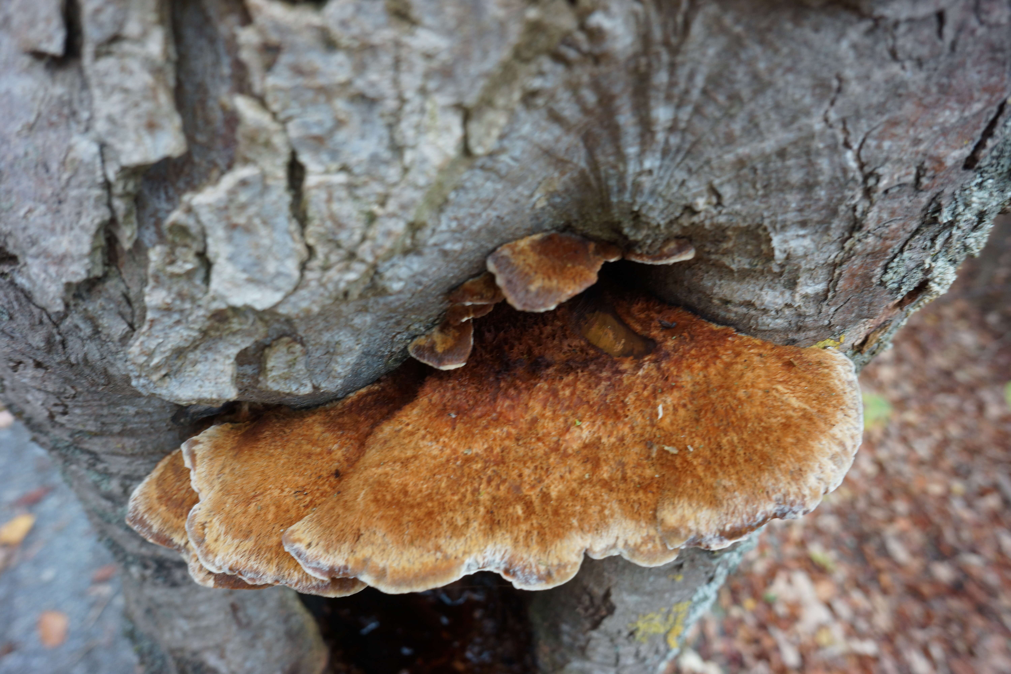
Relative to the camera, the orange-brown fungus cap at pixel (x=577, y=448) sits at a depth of 19.9 cm.
